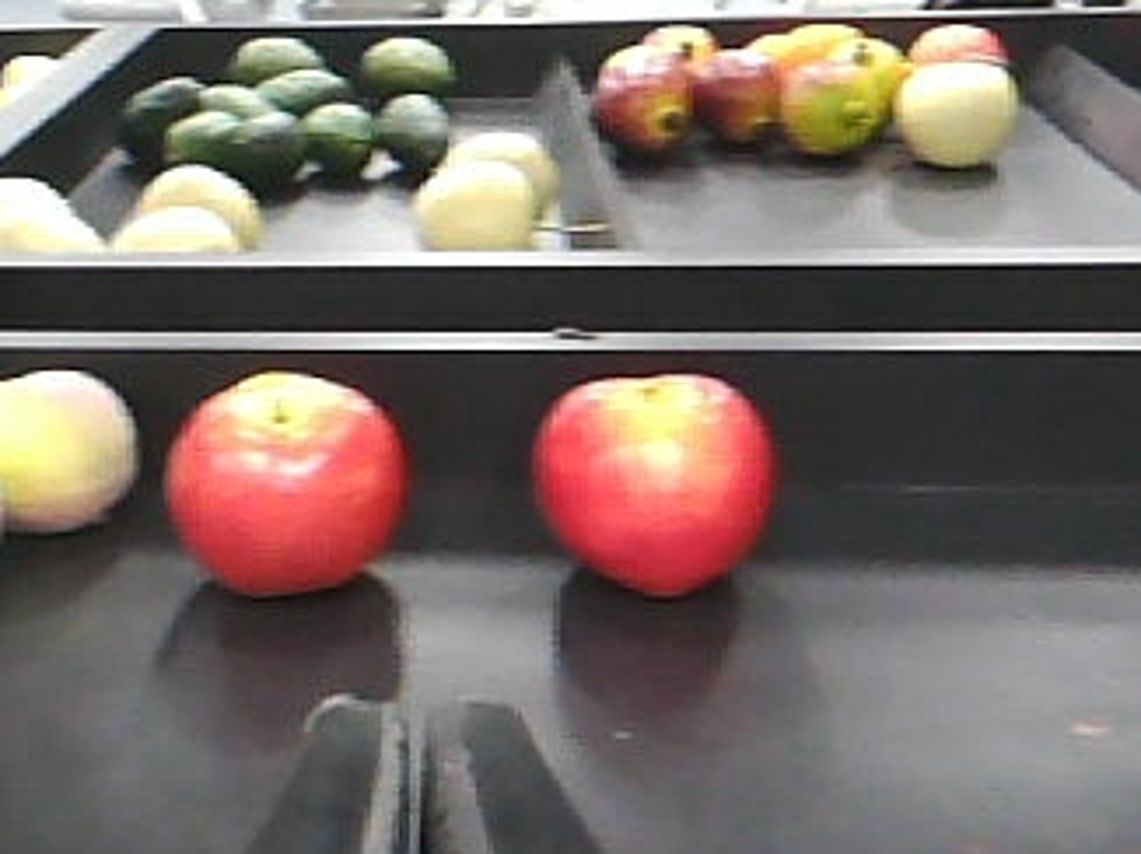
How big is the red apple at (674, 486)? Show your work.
Physical size ~ 9.7 cm
Edges: (537, 486), (771, 486)
Size in pixels = 771 - 537 = 234 px
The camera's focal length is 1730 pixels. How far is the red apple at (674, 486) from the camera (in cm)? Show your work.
Depth = focal length * physical size / size in pixels = 1730 * 9.7 / 234 = 71.7 cm
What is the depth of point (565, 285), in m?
0.92
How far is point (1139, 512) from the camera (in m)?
0.79
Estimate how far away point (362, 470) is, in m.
0.71
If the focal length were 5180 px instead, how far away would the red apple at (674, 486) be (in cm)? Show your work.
Depth = focal length * physical size / size in pixels = 5180 * 9.7 / 234 = 214.7 cm
